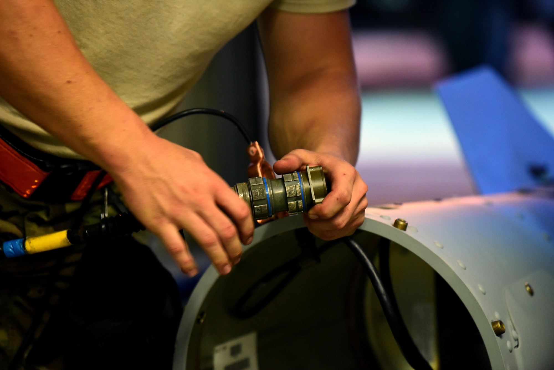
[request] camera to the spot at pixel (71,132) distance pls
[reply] Looks like 0.576 m.
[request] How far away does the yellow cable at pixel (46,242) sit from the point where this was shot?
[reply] Maybe 0.705 m.
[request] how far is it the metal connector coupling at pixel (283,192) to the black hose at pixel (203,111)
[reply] About 0.254 m apart.
